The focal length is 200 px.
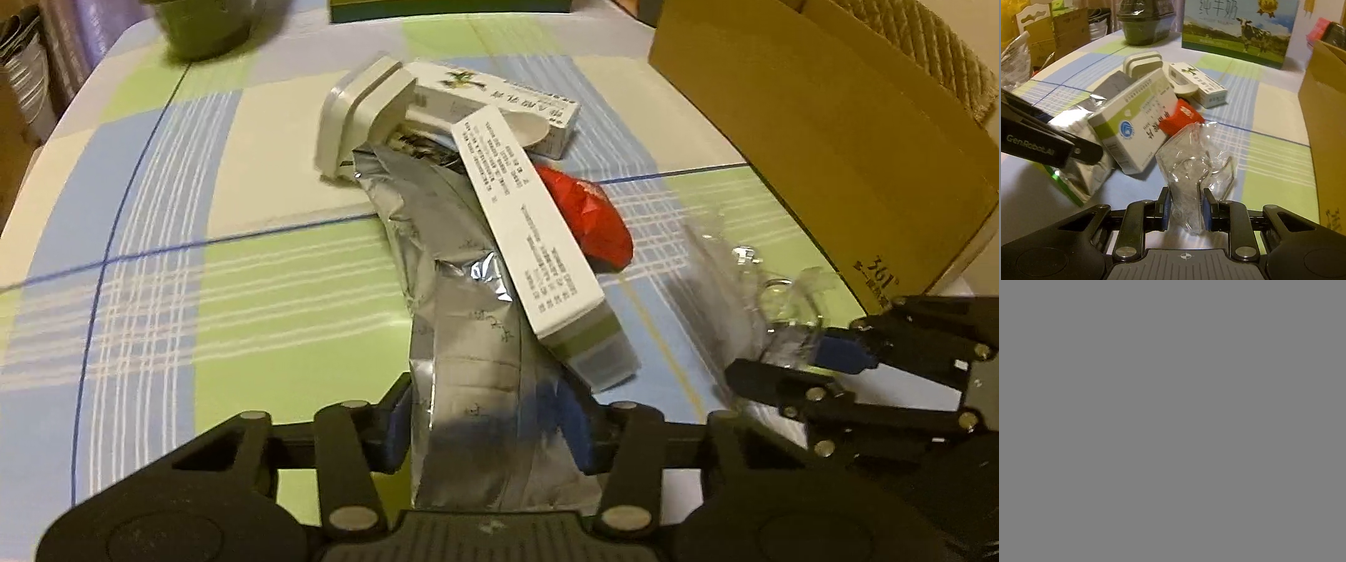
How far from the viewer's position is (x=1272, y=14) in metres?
0.366

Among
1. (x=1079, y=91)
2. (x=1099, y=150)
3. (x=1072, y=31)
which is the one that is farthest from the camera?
(x=1072, y=31)

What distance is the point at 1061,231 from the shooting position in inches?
2.45

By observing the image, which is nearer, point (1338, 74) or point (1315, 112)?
point (1338, 74)

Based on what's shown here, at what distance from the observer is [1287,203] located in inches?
7.17

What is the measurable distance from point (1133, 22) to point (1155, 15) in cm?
5.9

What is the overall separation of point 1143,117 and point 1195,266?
0.555 feet

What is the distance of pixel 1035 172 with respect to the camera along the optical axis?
0.198 meters

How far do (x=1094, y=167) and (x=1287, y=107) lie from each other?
320mm

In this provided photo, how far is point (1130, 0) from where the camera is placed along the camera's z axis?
41.9cm

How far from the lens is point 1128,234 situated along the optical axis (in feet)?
0.224

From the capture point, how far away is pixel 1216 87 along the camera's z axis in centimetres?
29.9

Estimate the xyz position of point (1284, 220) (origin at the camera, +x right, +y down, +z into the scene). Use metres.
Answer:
(0.049, 0.036, 0.076)

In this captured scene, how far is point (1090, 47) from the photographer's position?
1.709ft

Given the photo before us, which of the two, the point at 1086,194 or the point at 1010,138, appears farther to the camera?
the point at 1086,194

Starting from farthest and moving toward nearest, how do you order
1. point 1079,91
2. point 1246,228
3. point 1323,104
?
point 1079,91 > point 1323,104 > point 1246,228

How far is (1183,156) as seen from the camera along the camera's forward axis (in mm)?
149

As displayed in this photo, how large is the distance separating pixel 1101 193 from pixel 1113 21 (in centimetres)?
161.7

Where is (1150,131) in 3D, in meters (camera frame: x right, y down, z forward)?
(-0.023, -0.009, 0.210)

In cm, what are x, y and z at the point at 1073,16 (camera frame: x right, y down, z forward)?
(-62.7, -76.2, 98.7)

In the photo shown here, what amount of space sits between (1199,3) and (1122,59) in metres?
0.232

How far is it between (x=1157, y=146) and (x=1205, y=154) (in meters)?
0.077

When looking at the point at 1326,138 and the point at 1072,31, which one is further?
the point at 1072,31
